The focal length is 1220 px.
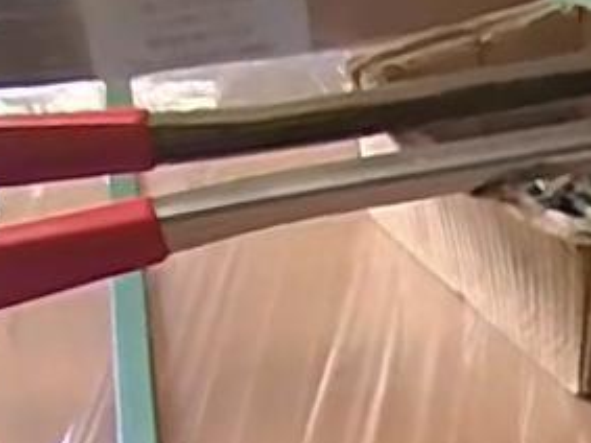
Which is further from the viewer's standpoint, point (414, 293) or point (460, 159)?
point (414, 293)

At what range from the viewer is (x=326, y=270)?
0.630 m

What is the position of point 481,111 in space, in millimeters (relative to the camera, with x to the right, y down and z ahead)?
(89, -53, 583)

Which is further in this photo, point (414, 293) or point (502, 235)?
point (414, 293)

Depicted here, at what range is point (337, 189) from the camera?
0.525 meters

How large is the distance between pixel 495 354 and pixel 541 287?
0.167 feet

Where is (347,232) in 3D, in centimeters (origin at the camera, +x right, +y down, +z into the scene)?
(2.7, 0.6, 63.3)

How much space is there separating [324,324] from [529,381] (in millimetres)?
114

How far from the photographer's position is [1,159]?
0.578 metres

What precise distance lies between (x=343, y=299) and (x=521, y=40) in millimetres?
171

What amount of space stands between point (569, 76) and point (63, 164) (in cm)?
23.9

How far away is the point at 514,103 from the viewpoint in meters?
0.580

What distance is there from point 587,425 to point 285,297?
6.97 inches

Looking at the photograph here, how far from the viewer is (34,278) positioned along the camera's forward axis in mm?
511

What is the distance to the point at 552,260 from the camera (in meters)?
0.526

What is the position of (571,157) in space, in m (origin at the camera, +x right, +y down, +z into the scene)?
(0.122, -0.029, 0.536)

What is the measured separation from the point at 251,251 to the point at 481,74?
149mm

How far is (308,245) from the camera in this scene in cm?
63.3

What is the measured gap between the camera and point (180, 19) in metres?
1.422

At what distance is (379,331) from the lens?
617 mm
